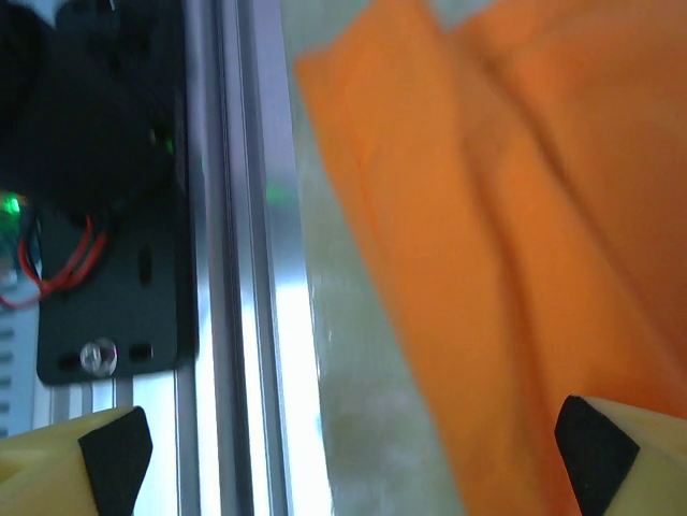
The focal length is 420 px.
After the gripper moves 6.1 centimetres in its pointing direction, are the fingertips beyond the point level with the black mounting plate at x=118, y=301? no
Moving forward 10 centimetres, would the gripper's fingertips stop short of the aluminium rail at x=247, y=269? no
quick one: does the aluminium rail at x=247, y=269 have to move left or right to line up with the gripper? right
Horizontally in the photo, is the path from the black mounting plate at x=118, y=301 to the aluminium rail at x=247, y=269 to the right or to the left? right
